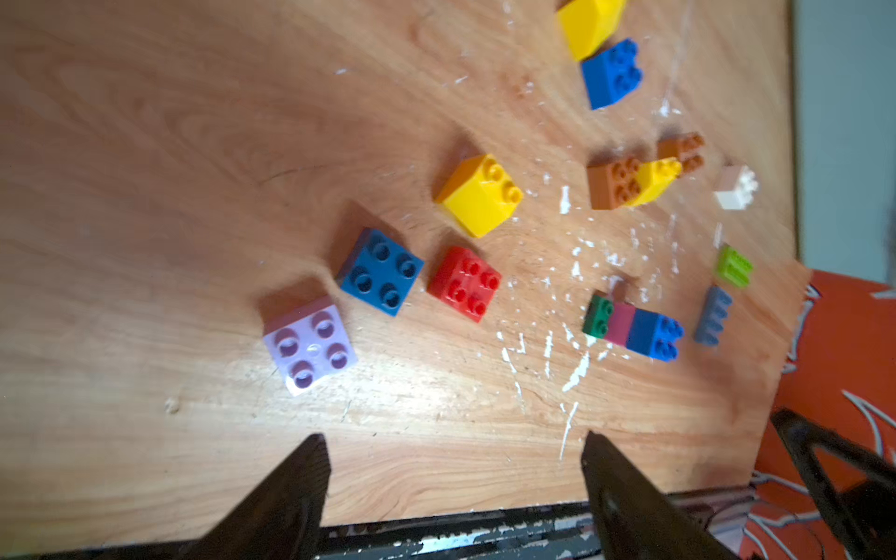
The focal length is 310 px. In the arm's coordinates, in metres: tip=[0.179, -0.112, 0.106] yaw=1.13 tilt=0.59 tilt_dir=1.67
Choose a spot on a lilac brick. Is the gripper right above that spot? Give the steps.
Lilac brick: at (310, 347)
Going straight down, the gripper lands at: (369, 339)
Offset right in the picture ≈ -0.031 m
Offset up in the picture ≈ 0.010 m (as if seen from straight overhead; perspective puts the point's pixel below the landing spot)
Picture right, in the arm's axes = (cos(yaw), sin(yaw)) = (cos(1.13), sin(1.13)) = (0.427, 0.904)
Picture up, in the arm's axes = (-sin(yaw), cos(yaw)) = (-0.904, 0.427)
Move = offset right · picture right + offset up · picture up = -0.031 · (0.427, 0.904) + 0.010 · (-0.904, 0.427) = (-0.022, -0.024) m
Goal = tip + move = (0.179, -0.112) + (-0.022, -0.024) = (0.157, -0.136) m
Length of the move = √((-0.022)² + (-0.024)²) = 0.033 m
Lined up (within 0.02 m)? 0.033 ≥ 0.02, so no
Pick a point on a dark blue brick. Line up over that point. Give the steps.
Dark blue brick: at (381, 272)
Going straight down, the gripper lands at: (369, 339)
Offset right in the picture ≈ 0.003 m
Offset up in the picture ≈ 0.039 m
Picture right, in the arm's axes = (cos(yaw), sin(yaw)) = (cos(1.13), sin(1.13)) = (0.427, 0.904)
Picture up, in the arm's axes = (-sin(yaw), cos(yaw)) = (-0.904, 0.427)
Move = offset right · picture right + offset up · picture up = 0.003 · (0.427, 0.904) + 0.039 · (-0.904, 0.427) = (-0.034, 0.019) m
Goal = tip + move = (0.179, -0.112) + (-0.034, 0.019) = (0.145, -0.093) m
Length of the move = √((-0.034)² + 0.019²) = 0.039 m
Lined up before the move (within 0.02 m)? 0.039 ≥ 0.02, so no
